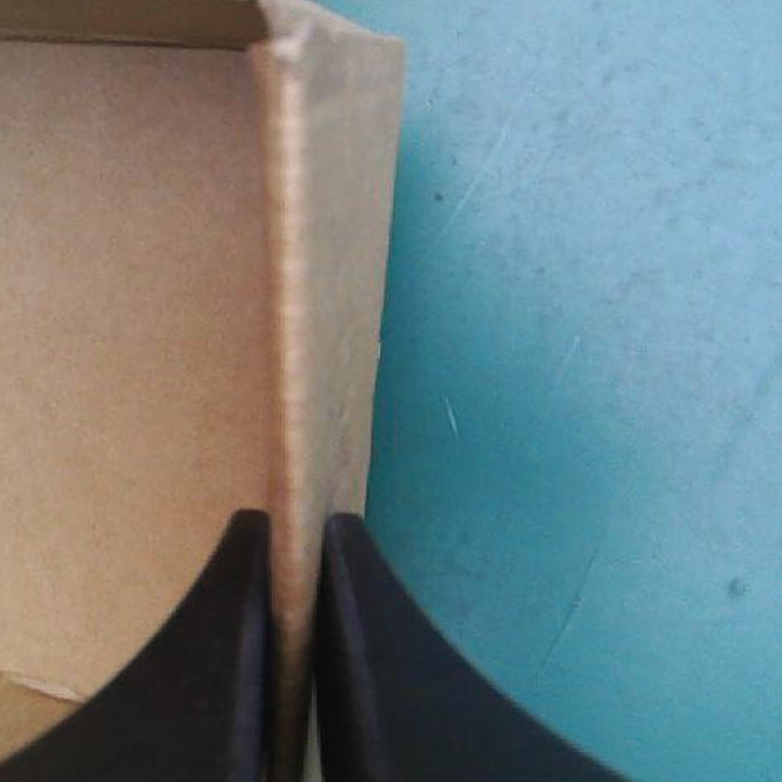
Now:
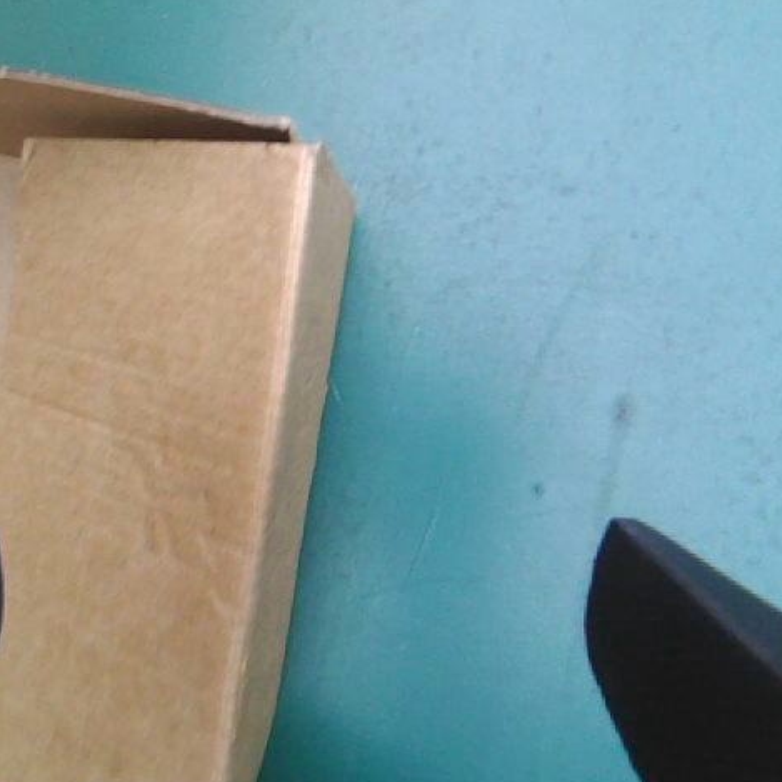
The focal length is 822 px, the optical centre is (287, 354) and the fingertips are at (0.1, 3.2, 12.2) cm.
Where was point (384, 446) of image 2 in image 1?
[513, 504]
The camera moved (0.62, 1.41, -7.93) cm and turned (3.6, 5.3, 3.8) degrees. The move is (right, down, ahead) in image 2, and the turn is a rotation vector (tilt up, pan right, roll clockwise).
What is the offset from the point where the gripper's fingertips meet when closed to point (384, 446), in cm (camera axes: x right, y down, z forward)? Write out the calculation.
In image 1: (513, 504)
Lens distortion: small
Without the rotation = (513, 504) rotated by (-3.6, -5.3, -3.8) degrees = (446, 541)
Parallax in y = 541 − 446 = 95 px
Pixels from centre = 541 − 354 = 187 px
Depth = (focal length × move down − pixels from centre × move ahead) / parallax = (822 × 1.41 − 187 × (-7.93)) / 95 = (1159.02 − (-1482.91)) / 95 = 2641.93 / 95 = 27.8 cm
Right of the camera = (x − centre x) × depth / focal length = (384 − 287) × 27.8 / 822 = 3.3 cm
Down from the camera = (y − centre y) × depth / focal length = (446 − 354) × 27.8 / 822 = 3.1 cm
From the fingertips = (right, down, depth) − fingertips = (3.3, 3.1, 27.8) − (0.1, 3.2, 12.2) = (3.2, -0.1, 15.6) cm
Is that point where the fingertips would close? no
